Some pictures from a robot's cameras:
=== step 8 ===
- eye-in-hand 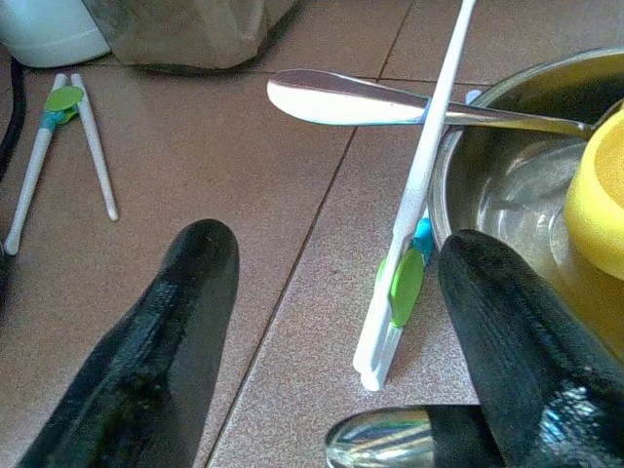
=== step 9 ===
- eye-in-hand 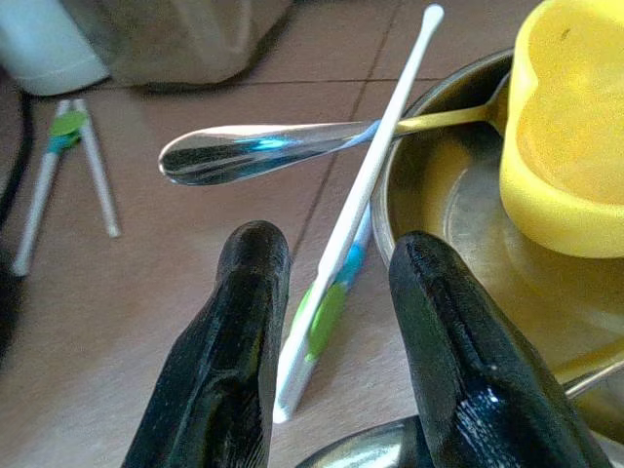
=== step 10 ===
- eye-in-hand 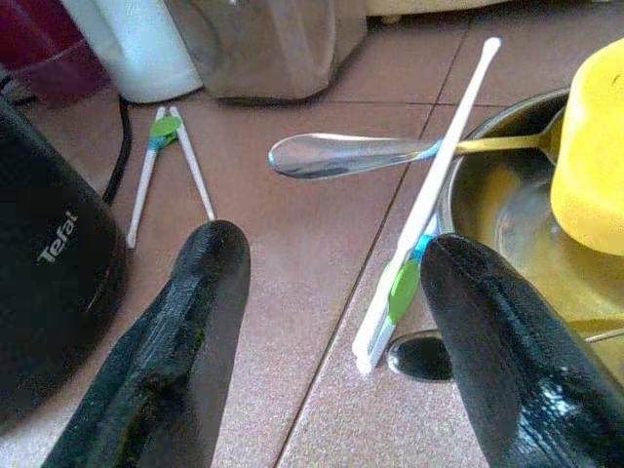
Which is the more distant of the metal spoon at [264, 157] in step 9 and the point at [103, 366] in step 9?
point at [103, 366] in step 9
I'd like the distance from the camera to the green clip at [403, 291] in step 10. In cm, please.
15.6
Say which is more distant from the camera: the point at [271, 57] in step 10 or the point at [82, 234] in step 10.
point at [271, 57] in step 10
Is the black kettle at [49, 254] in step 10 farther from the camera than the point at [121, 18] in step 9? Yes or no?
no
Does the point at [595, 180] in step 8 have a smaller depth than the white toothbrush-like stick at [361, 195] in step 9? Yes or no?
yes
